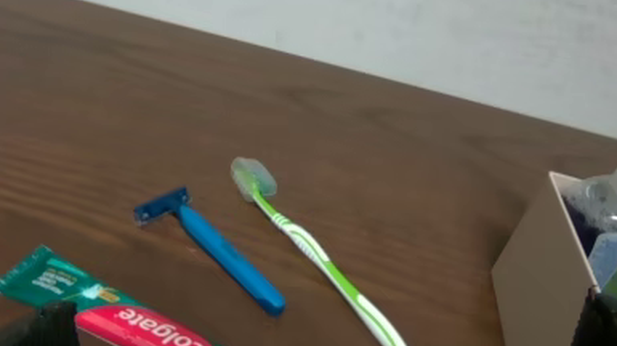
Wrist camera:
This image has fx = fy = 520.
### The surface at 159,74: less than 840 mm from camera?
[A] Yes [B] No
A

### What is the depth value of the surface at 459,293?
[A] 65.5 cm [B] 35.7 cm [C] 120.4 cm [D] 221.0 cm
B

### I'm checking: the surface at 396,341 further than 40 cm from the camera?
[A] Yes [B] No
B

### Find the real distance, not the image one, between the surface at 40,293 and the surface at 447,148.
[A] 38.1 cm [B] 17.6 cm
A

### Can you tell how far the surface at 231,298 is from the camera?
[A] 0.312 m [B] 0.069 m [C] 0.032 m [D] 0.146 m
A

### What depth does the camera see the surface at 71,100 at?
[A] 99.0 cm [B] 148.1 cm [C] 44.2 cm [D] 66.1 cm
C

